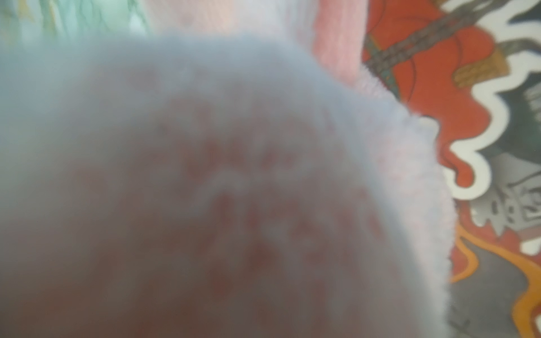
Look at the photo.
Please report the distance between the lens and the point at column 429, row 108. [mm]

Roughly 78 mm.

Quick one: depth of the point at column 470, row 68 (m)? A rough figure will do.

Close to 0.07 m.

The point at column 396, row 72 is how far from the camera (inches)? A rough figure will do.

The depth is 3 in.

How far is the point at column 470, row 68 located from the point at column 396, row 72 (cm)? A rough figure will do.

It comes to 2 cm.

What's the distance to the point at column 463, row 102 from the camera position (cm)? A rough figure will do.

The point at column 463, row 102 sits about 7 cm away.

